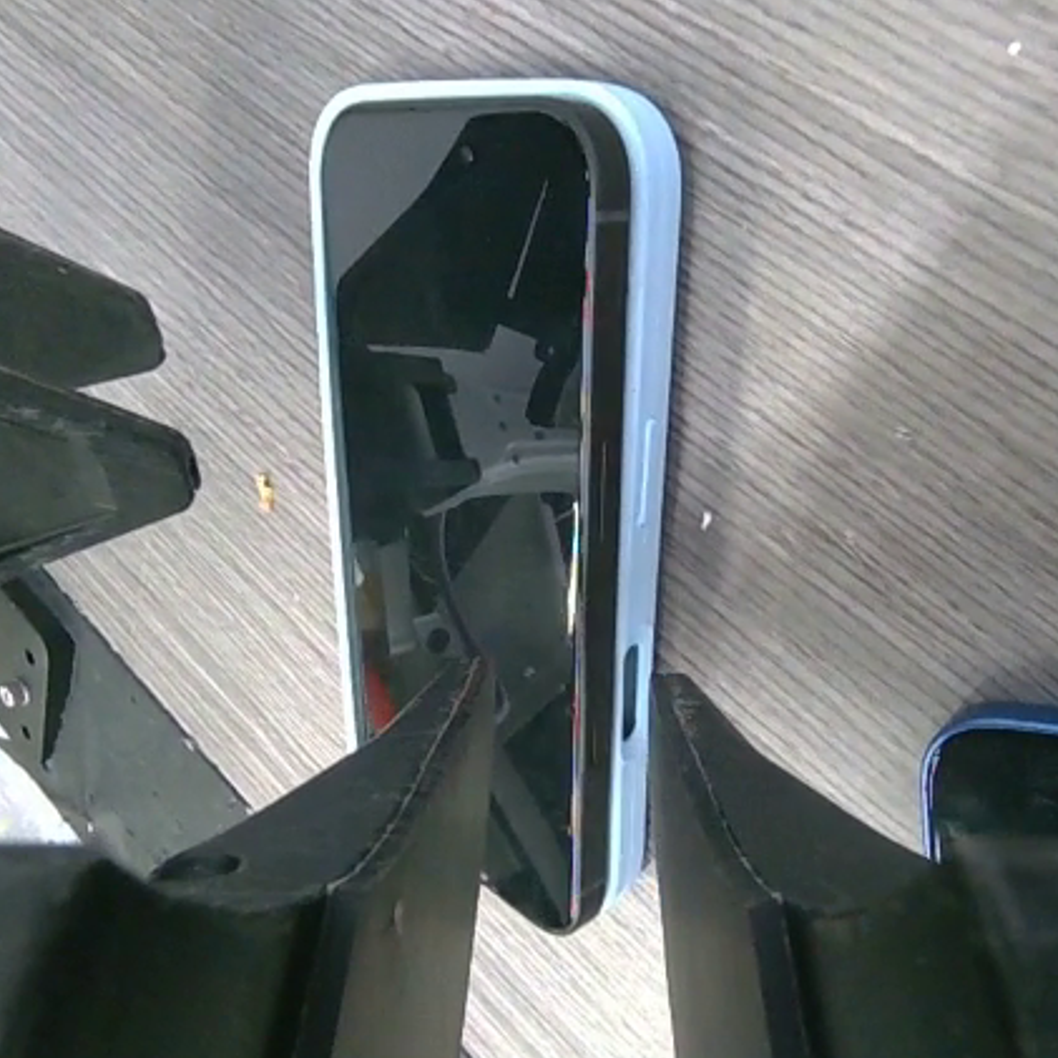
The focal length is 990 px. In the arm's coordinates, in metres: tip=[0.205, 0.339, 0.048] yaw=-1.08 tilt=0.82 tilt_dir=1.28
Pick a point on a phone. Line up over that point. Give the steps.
Phone: pixel (498, 214)
Spot straight below the gripper: (628, 655)
Offset right in the image ≈ -0.025 m
Offset up in the image ≈ 0.068 m
Image right, in the arm's axes = (cos(yaw), sin(yaw)) = (cos(-1.08), sin(-1.08)) = (0.471, -0.882)
Image up, in the arm's axes = (-sin(yaw), cos(yaw)) = (0.882, 0.471)
Move = offset right · image right + offset up · image up = -0.025 · (0.471, -0.882) + 0.068 · (0.882, 0.471) = (0.048, 0.054) m
New position = tip + move = (0.205, 0.339) + (0.048, 0.054) = (0.253, 0.393) m
Length of the move = √(0.048² + 0.054²) = 0.072 m
Lined up before the move (within 0.02 m)? 0.072 ≥ 0.02, so no
